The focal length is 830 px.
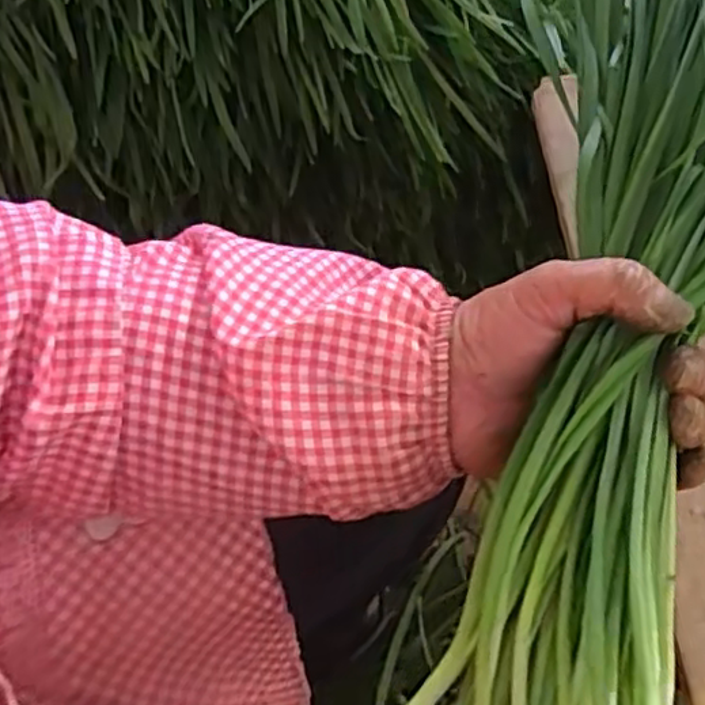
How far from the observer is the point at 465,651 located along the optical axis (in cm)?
28.0

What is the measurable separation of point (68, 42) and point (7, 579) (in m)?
0.330

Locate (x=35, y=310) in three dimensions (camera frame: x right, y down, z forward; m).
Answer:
(-0.108, -0.017, 0.303)

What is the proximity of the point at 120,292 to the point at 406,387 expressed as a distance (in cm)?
10.9

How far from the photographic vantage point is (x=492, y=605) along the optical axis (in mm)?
280

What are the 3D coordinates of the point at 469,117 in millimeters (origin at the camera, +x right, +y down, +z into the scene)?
(99, -199, 666)

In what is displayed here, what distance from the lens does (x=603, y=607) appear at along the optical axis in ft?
0.870

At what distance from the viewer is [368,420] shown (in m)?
0.301

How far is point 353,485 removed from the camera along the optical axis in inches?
12.15

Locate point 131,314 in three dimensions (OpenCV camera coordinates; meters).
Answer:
(-0.078, -0.016, 0.309)

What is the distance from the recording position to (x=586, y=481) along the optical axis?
27.7 centimetres

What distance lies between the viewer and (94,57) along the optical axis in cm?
54.7

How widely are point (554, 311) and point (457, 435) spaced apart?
0.059 m

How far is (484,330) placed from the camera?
0.989 feet

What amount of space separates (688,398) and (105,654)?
245 mm

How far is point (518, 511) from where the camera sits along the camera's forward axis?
28.5 cm

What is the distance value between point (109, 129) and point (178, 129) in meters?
0.047

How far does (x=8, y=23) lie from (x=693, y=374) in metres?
0.471

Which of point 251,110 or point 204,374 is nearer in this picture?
point 204,374
